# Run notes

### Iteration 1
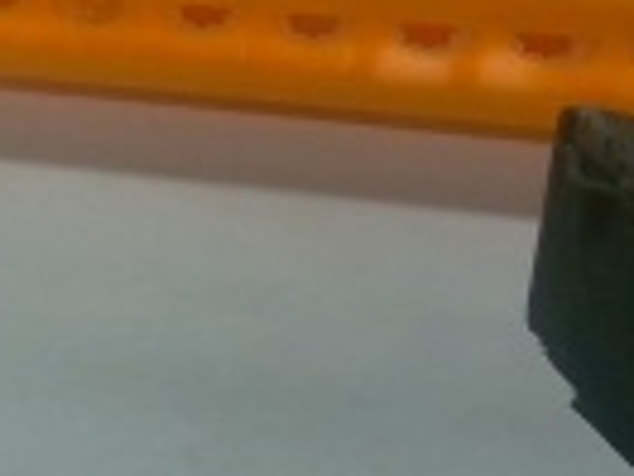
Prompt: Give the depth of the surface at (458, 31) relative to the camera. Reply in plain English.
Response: 20.4 centimetres from the camera.

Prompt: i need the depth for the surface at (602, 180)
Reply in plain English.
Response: The depth is 10.0 centimetres.


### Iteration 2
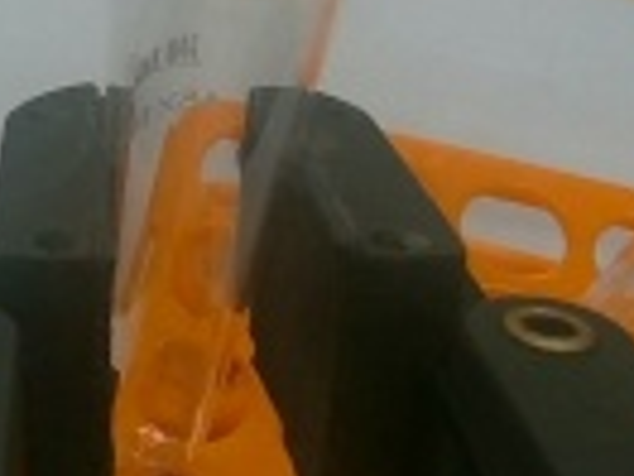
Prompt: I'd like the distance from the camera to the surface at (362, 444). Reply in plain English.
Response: Roughly 9.0 centimetres.

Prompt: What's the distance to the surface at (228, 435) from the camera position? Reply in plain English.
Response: 15.6 centimetres or so.


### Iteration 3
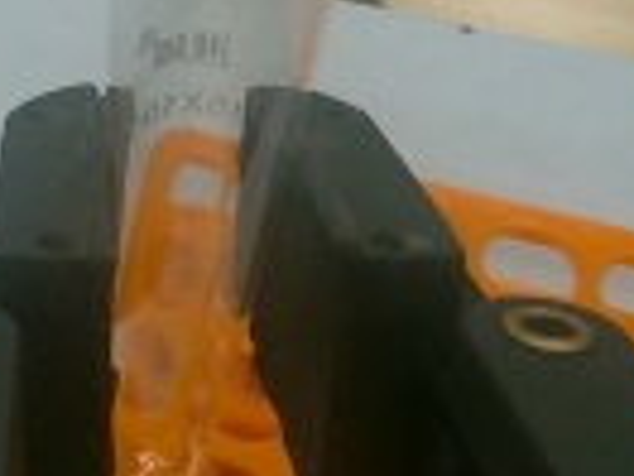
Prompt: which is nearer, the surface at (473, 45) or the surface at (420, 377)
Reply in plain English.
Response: The surface at (420, 377), it seems.

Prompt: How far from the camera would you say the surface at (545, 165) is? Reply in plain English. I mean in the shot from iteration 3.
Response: Around 30.4 centimetres.


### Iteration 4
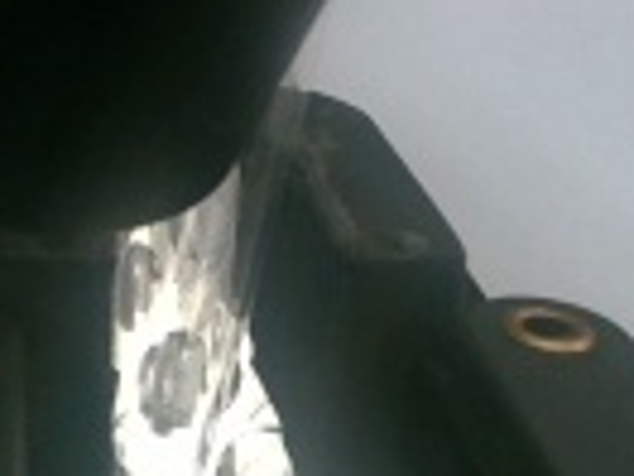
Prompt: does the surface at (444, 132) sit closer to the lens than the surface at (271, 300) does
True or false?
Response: false

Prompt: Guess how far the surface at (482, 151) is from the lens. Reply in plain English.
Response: Depth: 30.3 centimetres.


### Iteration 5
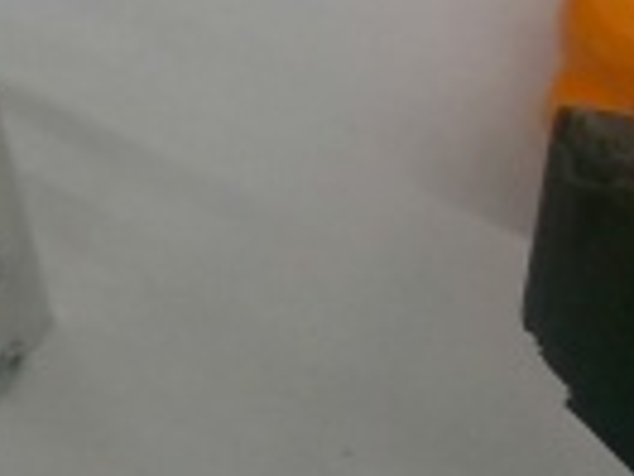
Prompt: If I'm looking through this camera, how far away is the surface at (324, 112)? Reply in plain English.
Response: It's 24.0 centimetres away.

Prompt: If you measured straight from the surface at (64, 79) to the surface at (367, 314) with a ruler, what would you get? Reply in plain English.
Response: Close to 9.0 centimetres.

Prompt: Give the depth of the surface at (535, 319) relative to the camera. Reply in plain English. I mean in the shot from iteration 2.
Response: Somewhere near 8.4 centimetres.

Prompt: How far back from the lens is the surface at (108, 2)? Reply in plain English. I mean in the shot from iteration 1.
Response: I'd say 20.1 centimetres.

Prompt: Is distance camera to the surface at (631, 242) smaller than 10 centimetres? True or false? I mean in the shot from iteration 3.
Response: false

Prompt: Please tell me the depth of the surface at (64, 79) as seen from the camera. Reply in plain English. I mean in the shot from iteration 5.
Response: Approximately 24.0 centimetres.

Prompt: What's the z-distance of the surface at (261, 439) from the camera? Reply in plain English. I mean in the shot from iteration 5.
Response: Maybe 19.9 centimetres.

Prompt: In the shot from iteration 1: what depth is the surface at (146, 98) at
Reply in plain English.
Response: 22.3 centimetres from the camera.

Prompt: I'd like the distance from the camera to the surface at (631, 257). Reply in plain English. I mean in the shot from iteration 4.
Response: Estimated at 28.6 centimetres.

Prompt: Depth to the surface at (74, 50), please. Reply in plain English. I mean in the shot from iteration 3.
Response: About 30.8 centimetres from the camera.

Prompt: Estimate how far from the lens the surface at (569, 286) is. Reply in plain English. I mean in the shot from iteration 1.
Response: Its depth is about 10.5 centimetres.

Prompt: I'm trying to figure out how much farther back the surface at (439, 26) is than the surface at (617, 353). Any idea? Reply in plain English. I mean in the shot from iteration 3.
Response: The surface at (439, 26) is farther by 25.6 centimetres.

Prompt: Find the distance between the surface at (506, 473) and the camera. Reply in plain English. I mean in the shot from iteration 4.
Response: Roughly 7.9 centimetres from the viewpoint.

